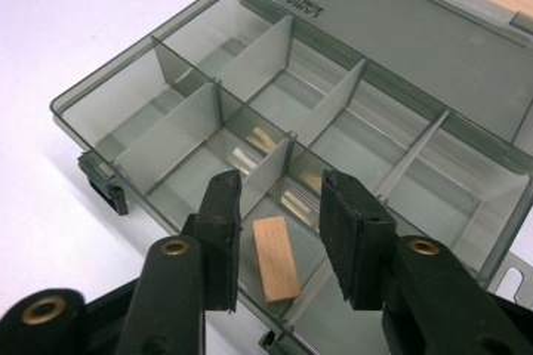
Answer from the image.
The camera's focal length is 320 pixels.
In this picture, how far from the camera is the grey organiser box? I need it in inches. A rough figure will do. Number only. 7
